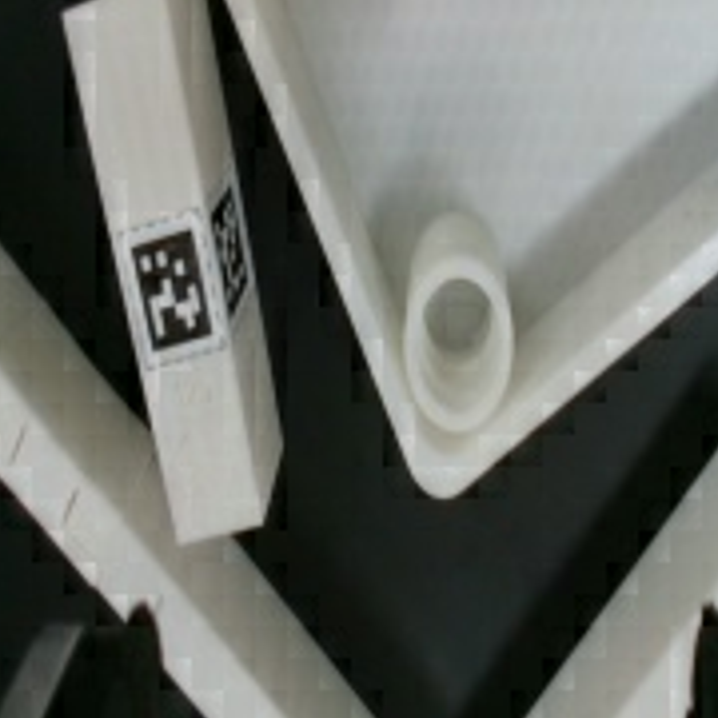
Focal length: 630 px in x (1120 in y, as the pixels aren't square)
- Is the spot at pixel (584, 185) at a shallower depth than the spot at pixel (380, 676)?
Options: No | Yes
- Yes
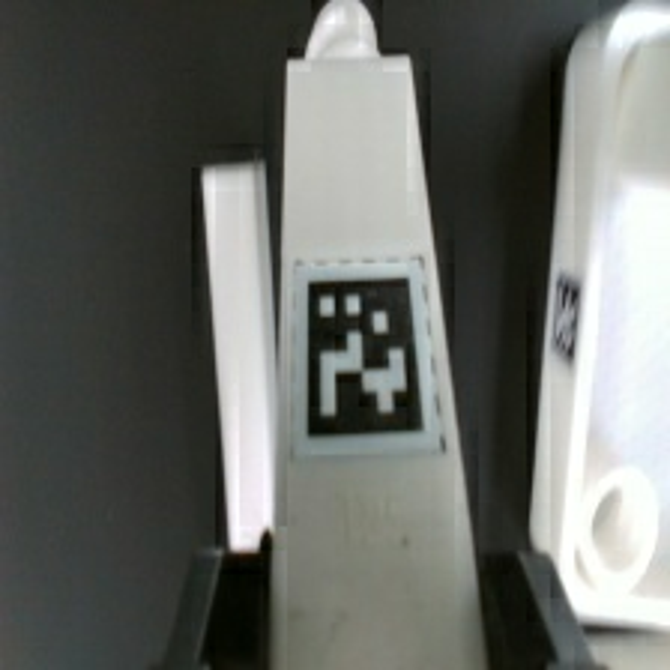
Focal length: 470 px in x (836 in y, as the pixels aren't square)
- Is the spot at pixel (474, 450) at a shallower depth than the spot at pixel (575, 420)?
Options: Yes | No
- No
